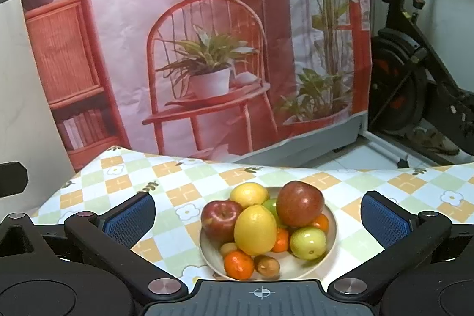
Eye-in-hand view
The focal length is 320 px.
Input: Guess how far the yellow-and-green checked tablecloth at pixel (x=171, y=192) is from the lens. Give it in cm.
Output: 55.9 cm from the camera.
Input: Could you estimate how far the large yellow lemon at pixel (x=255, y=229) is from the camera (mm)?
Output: Estimated at 365 mm.
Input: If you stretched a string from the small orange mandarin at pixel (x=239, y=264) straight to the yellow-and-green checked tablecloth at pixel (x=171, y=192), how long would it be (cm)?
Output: Somewhere around 24.7 cm.
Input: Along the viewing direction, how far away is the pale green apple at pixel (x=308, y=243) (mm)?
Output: 374 mm or so.
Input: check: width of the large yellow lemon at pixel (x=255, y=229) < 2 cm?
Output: No
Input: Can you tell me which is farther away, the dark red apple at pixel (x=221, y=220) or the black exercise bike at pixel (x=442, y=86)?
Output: the black exercise bike
